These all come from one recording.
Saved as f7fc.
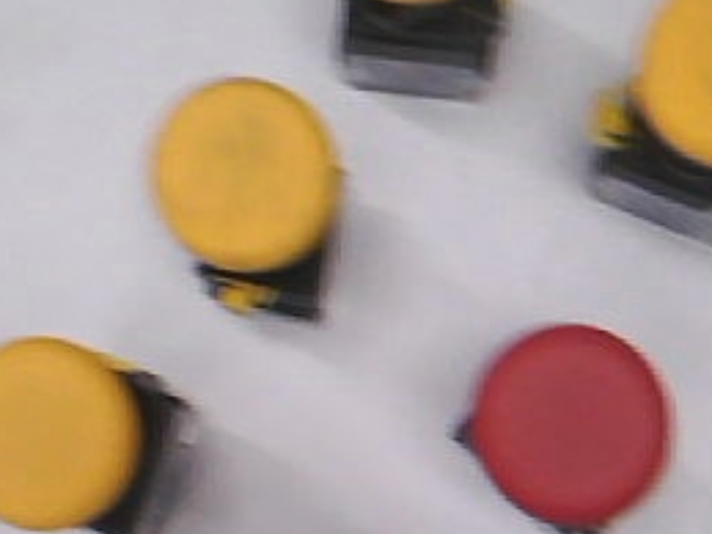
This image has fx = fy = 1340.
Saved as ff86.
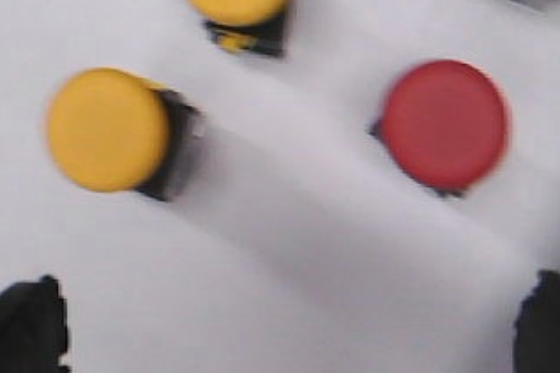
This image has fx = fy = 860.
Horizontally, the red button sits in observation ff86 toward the right.
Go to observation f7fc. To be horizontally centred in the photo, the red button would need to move left.
